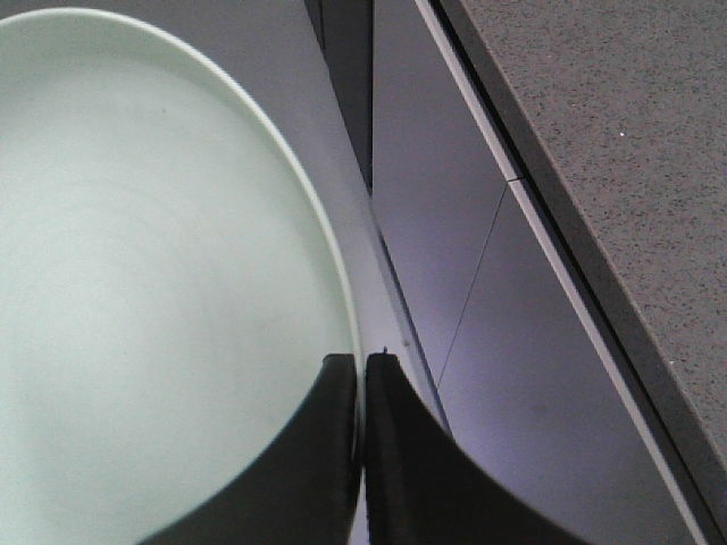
Q1. Please compute the straight-line distance between the spot at (495,220) and the plate at pixel (149,284).
(A) 46.3 centimetres (B) 99.1 centimetres (C) 21.7 centimetres
A1. (A) 46.3 centimetres

Q2. Which has the larger depth value, the spot at (479,472) or the spot at (231,185)?
(A) the spot at (231,185) (B) the spot at (479,472)
A2. (A) the spot at (231,185)

Q3. I'd like to know how much farther the spot at (536,354) is than the spot at (327,409) from where the camera is.
(A) 324.5 centimetres (B) 87.9 centimetres (C) 45.8 centimetres (D) 168.9 centimetres
A3. (C) 45.8 centimetres

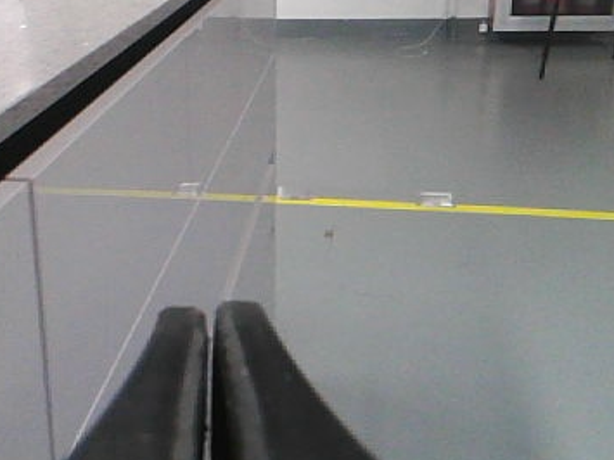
Q4. Please compute the straight-line distance between the spot at (9,218) and the spot at (142,139).
(A) 26.8 centimetres (B) 39.7 centimetres
A4. (A) 26.8 centimetres

Q5. Which has the larger depth value, the spot at (334,438) or the spot at (493,263)?
(A) the spot at (334,438) (B) the spot at (493,263)
A5. (B) the spot at (493,263)

